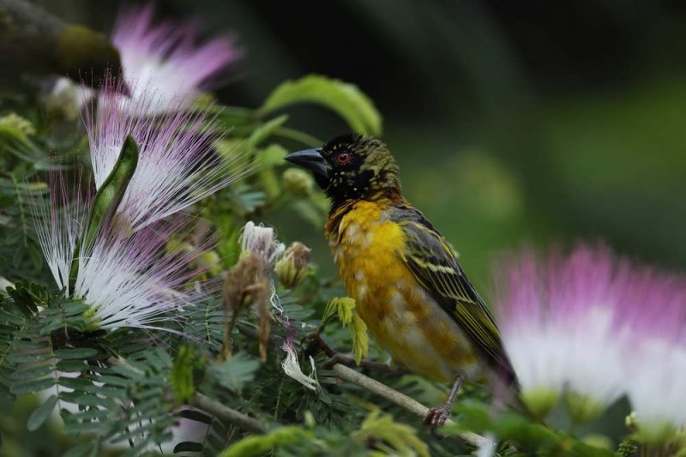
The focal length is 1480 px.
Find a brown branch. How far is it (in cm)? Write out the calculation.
Location: (399, 399)
Edge pixels: (333, 365), (493, 444)
Size in pixels = √((493 − 333)² + (444 − 365)²) = 178 px
Actual size ≈ 6.8 cm
Distance = focal length × actual size ÷ size in pixels = 1480 × 6.8 ÷ 178 = 56.5 cm
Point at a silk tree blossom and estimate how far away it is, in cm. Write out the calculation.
Location: (115, 263)
Edge pixels: (33, 205), (183, 304)
Size in pixels = √((183 − 33)² + (304 − 205)²) = 180 px
Actual size ≈ 6.5 cm
Distance = focal length × actual size ÷ size in pixels = 1480 × 6.5 ÷ 180 = 53.4 cm
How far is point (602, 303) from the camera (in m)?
0.536
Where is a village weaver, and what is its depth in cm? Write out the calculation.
Location: (404, 271)
Edge pixels: (327, 145), (478, 381)
Size in pixels = √((478 − 327)² + (381 − 145)²) = 280 px
Actual size ≈ 12.5 cm
Distance = focal length × actual size ÷ size in pixels = 1480 × 12.5 ÷ 280 = 66.1 cm
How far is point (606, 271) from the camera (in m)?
0.539
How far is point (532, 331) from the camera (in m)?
0.543
